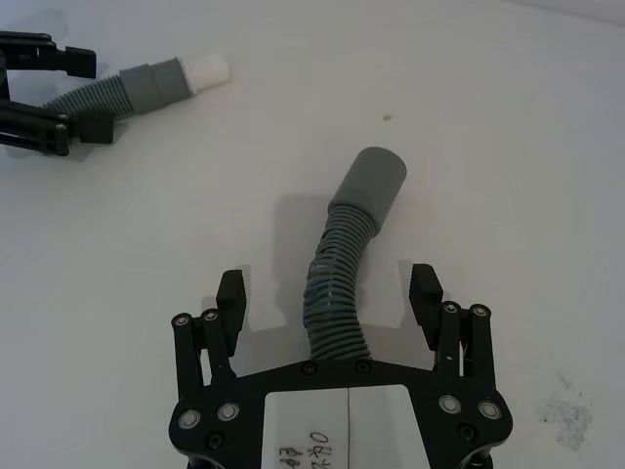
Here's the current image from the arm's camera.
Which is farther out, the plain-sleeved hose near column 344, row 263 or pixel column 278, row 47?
pixel column 278, row 47
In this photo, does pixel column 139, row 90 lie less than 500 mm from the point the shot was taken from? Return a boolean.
True
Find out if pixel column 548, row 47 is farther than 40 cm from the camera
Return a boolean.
False
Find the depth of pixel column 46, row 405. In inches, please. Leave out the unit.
6.7
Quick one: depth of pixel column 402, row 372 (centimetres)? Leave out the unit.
11.6
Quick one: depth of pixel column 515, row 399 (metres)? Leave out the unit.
0.161
